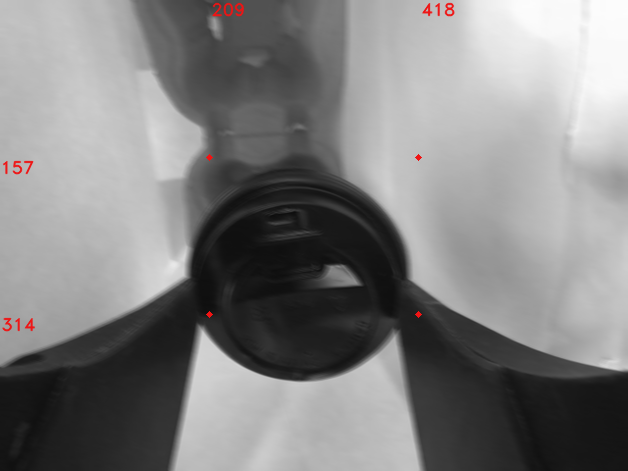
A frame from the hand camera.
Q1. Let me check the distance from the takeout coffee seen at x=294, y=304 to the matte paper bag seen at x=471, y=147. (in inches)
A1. 5.9in.

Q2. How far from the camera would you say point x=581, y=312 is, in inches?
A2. 8.8in.

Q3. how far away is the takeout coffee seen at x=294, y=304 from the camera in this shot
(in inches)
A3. 5.5in.

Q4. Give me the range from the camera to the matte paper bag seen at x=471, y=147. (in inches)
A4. 8.8in.

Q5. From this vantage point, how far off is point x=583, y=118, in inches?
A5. 7.4in.

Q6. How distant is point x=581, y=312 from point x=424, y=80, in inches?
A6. 6.5in.

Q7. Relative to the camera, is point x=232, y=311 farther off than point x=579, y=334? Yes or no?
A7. No.

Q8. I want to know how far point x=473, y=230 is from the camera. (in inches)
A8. 9.5in.

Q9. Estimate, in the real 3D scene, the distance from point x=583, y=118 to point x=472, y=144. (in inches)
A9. 2.1in.

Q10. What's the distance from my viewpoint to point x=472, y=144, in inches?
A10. 8.7in.

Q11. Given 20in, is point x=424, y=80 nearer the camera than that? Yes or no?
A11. Yes.

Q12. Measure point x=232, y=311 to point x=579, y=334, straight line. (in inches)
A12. 8.3in.

